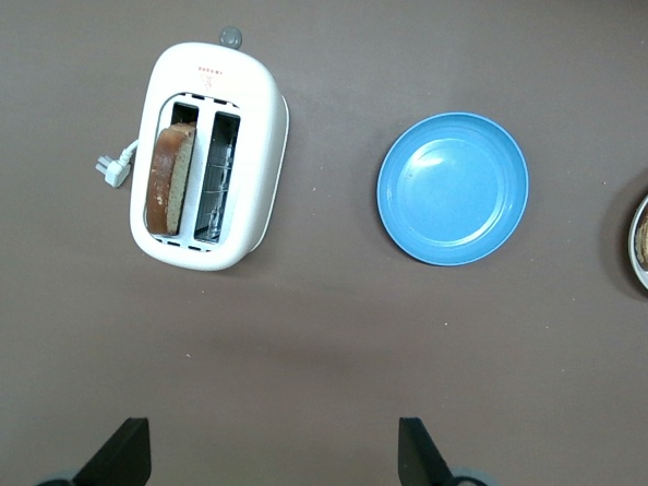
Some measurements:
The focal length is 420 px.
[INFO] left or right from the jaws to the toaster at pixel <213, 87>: Left.
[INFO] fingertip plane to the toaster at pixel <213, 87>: 25.5 centimeters.
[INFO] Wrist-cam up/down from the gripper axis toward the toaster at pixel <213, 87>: Up.
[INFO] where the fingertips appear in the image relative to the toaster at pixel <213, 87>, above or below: Below.
